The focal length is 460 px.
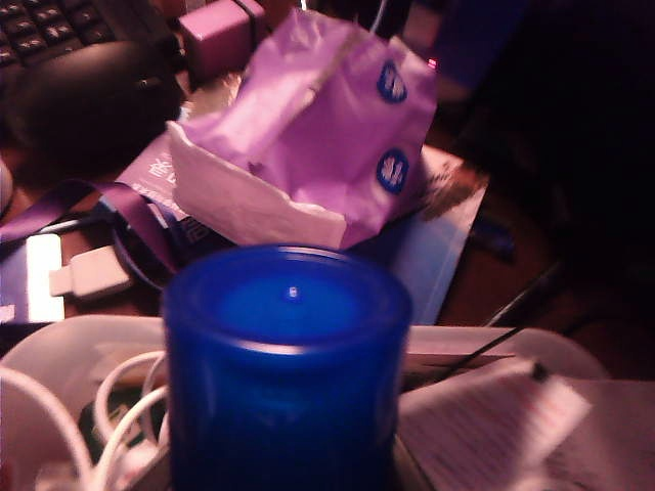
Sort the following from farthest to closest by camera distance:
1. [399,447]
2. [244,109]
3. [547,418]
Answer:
[244,109] → [547,418] → [399,447]

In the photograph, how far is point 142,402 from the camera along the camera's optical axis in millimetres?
164

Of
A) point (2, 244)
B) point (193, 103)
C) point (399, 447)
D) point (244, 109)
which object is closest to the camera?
point (399, 447)

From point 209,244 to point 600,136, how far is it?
294 mm

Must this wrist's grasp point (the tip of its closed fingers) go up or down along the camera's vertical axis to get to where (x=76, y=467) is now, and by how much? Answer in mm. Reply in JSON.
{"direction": "down", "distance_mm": 44}

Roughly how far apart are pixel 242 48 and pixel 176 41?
0.046 metres

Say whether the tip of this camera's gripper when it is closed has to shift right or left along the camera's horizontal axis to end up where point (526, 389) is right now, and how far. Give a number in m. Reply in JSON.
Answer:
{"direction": "right", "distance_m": 0.066}

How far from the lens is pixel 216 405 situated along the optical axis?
64mm

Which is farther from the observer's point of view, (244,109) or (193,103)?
(193,103)

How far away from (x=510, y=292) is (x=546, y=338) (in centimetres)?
10.8

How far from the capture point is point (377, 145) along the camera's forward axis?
0.245 meters

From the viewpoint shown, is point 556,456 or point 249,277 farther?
point 556,456

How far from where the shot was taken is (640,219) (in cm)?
32.3

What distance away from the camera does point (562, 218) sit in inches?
12.38

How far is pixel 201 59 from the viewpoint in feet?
1.051

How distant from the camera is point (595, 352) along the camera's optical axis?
0.273m

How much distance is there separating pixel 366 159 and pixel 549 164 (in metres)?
0.164

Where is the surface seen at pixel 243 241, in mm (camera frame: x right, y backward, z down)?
(-48, -246, -1)

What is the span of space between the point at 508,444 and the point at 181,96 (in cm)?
28.2

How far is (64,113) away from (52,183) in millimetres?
43

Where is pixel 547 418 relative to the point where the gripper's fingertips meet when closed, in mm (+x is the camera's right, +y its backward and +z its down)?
(70, -37, 13)

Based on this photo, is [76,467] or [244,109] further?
[244,109]

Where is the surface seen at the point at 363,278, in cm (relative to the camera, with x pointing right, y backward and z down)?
(0.5, -8.2, 0.6)

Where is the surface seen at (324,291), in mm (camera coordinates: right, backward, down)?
(-1, -78, 8)

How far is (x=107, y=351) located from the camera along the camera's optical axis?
0.170m

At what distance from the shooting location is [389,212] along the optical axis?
245 millimetres

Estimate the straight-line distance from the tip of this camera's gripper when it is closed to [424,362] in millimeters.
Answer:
97
